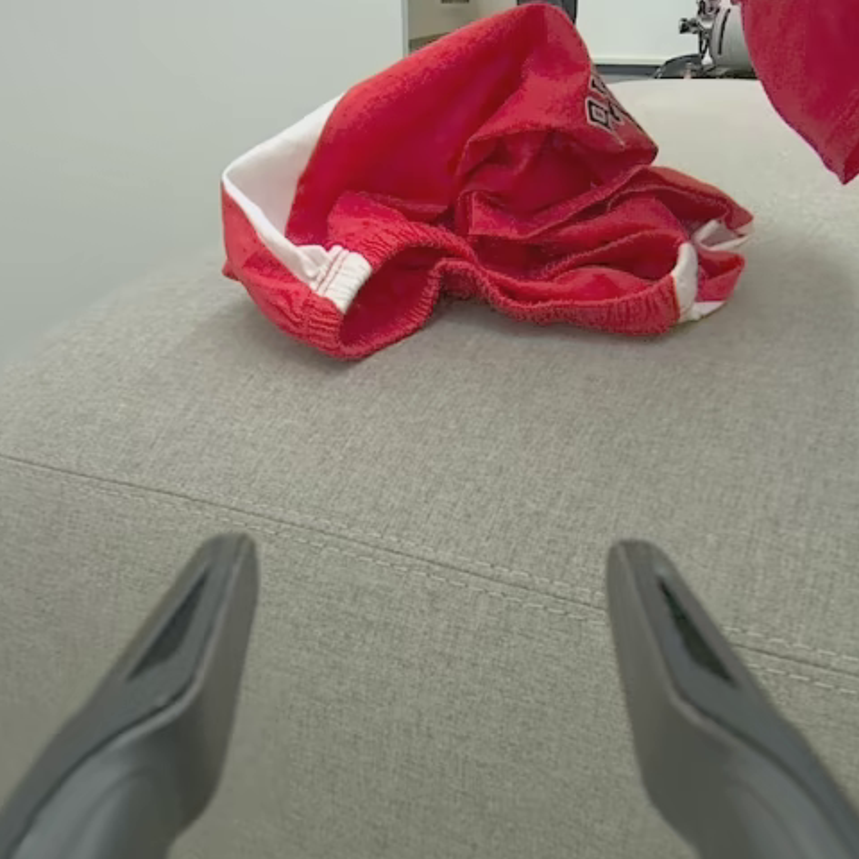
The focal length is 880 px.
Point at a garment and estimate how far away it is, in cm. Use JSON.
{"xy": [464, 183], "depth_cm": 38.2}
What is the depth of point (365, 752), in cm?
29.7
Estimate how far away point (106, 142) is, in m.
0.786
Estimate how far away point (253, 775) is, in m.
0.328
